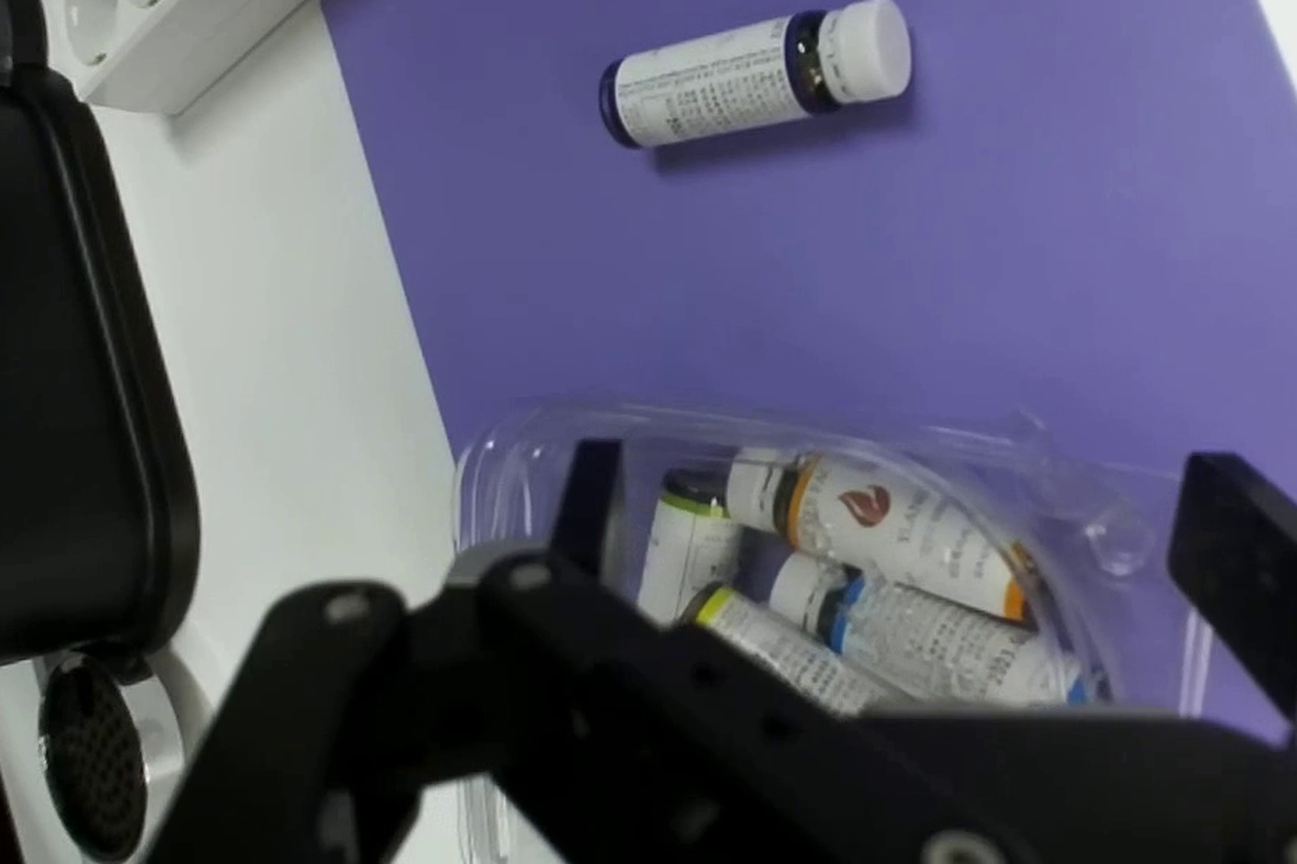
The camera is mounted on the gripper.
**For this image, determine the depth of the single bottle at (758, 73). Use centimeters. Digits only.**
24

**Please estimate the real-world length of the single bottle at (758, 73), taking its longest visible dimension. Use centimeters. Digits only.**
8

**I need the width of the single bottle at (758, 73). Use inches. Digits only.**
1

